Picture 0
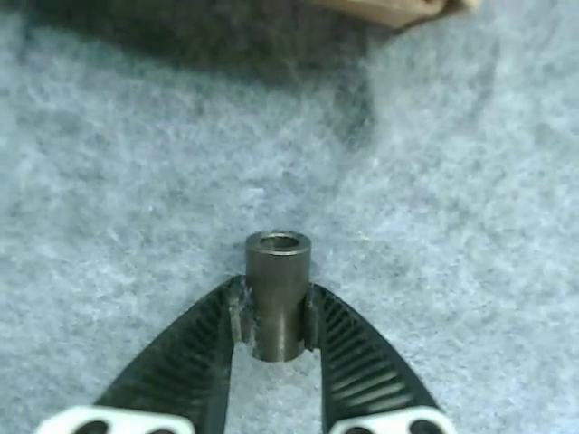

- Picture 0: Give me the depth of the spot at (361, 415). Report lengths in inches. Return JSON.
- {"answer_in": 3.1}
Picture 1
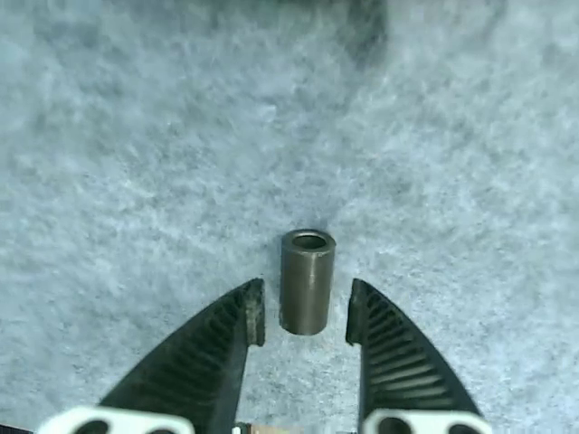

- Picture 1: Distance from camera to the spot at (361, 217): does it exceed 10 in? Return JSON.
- {"answer": false}
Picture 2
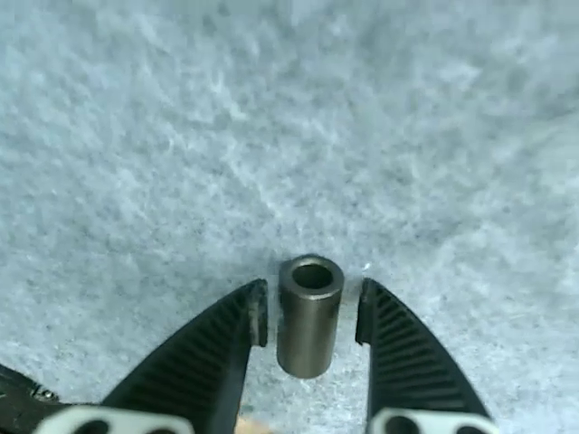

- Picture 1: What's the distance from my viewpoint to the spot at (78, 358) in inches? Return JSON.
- {"answer_in": 6.8}
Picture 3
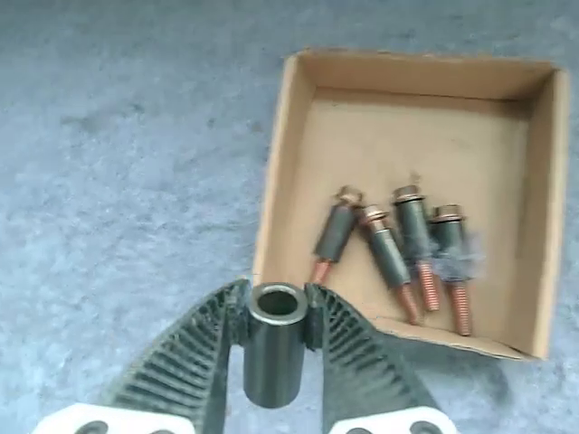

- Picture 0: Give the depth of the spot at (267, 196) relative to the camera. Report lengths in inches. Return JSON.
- {"answer_in": 4.5}
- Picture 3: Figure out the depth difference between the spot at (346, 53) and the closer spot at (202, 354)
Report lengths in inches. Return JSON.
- {"answer_in": 6.0}
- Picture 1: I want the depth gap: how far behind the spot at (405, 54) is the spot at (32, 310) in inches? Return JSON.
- {"answer_in": 2.0}
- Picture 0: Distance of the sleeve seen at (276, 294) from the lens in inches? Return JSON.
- {"answer_in": 4.3}
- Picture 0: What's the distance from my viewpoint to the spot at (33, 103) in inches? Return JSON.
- {"answer_in": 4.3}
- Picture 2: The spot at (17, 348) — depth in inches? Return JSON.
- {"answer_in": 6.1}
